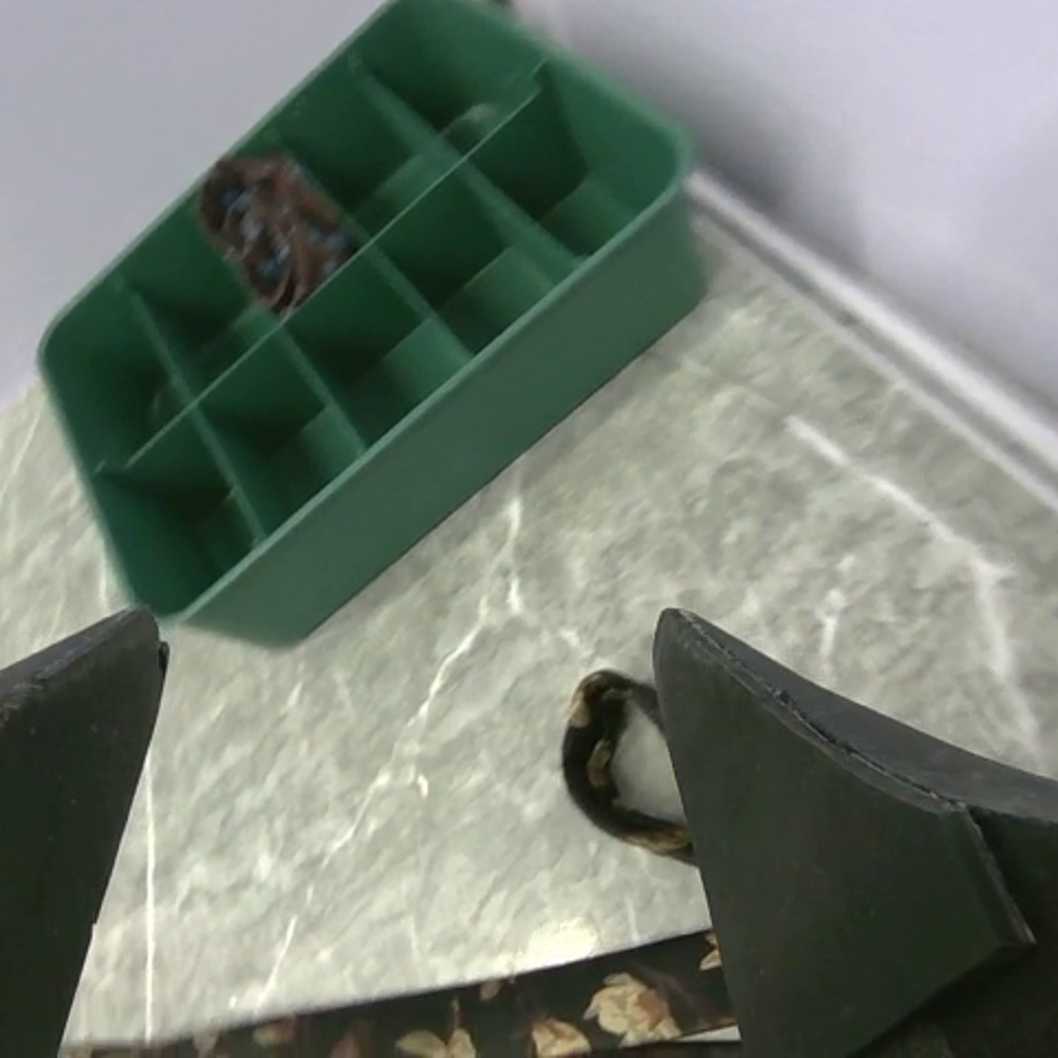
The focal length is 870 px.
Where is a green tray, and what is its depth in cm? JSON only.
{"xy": [265, 457], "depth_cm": 47.4}
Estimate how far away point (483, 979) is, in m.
0.336
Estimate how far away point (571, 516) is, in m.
0.393
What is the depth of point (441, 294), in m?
0.465
